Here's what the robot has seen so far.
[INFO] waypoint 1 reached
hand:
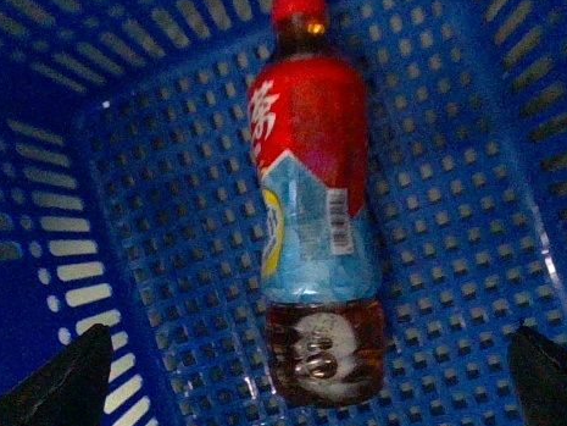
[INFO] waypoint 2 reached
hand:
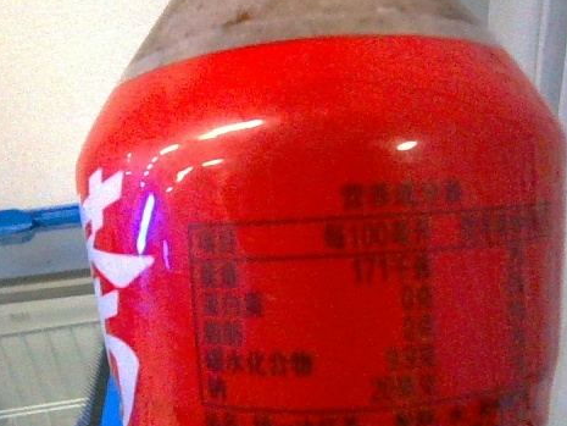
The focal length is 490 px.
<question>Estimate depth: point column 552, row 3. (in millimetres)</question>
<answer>456</answer>
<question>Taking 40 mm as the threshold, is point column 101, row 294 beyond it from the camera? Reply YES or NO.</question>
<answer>YES</answer>
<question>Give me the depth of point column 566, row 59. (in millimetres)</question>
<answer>455</answer>
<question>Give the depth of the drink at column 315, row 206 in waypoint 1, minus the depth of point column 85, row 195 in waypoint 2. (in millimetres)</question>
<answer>180</answer>
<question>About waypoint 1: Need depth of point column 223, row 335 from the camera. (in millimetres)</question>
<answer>309</answer>
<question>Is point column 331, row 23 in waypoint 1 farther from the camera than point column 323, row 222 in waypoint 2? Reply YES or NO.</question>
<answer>YES</answer>
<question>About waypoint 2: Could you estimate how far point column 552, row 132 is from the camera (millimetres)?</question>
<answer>69</answer>
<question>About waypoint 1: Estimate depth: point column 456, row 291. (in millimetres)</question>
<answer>297</answer>
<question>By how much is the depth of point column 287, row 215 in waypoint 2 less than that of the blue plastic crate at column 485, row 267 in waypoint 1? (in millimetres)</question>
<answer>241</answer>
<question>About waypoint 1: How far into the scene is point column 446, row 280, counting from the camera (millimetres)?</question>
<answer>298</answer>
